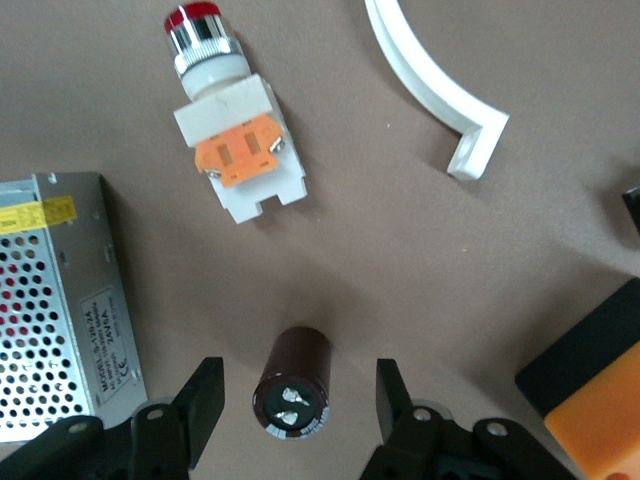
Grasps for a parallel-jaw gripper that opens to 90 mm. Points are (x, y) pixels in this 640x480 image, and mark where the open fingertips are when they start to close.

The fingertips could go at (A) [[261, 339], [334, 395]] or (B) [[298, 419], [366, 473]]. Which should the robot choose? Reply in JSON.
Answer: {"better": "A", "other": "finger_hits_object"}

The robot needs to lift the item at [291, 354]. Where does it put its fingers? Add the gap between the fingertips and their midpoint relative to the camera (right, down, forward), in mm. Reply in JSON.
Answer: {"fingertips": [[243, 354], [353, 381]], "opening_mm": 51, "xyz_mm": [-11, 56, 175]}

